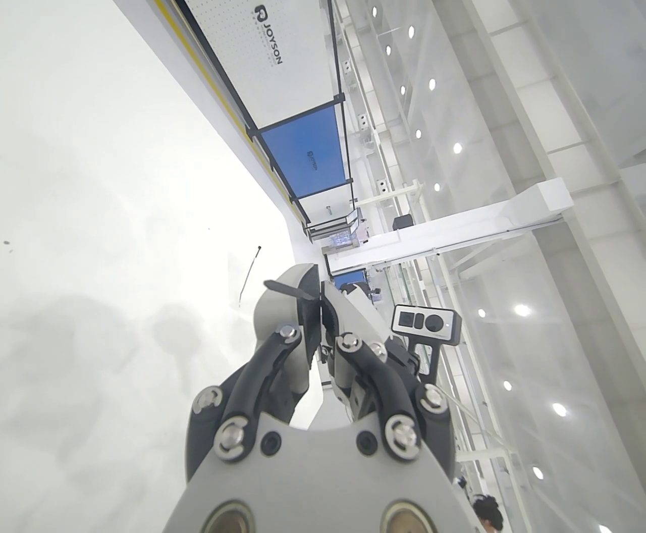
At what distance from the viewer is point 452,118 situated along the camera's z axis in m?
3.57

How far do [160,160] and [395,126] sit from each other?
563.7 centimetres

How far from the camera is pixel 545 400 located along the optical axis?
9.911ft

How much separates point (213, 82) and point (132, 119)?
176.6 centimetres

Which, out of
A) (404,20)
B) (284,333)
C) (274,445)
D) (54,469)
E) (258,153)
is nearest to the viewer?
(274,445)

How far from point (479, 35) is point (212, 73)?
382.1 centimetres

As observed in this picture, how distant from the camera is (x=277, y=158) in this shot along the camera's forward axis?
212.9cm

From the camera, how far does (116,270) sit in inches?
7.00

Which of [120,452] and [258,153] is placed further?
[258,153]

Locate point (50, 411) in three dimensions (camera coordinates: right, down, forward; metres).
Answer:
(-0.148, 0.079, 0.126)

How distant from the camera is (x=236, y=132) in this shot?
1718mm

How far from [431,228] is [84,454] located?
137.34 inches

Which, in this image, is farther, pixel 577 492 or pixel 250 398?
pixel 577 492

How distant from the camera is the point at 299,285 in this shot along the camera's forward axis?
4.43 inches

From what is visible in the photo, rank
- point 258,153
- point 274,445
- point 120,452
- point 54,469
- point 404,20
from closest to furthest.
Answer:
1. point 274,445
2. point 54,469
3. point 120,452
4. point 258,153
5. point 404,20

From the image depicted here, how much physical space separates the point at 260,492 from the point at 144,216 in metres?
0.24

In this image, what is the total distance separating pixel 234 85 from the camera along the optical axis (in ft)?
5.10

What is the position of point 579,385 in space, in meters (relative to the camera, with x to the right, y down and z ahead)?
(3.072, 1.331, 2.601)

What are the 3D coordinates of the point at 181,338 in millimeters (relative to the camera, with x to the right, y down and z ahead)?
(-136, 70, 230)

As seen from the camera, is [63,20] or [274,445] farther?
[63,20]

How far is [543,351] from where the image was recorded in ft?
9.63

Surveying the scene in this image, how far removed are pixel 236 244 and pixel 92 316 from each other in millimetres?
244

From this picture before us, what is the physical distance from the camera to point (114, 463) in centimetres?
15.1
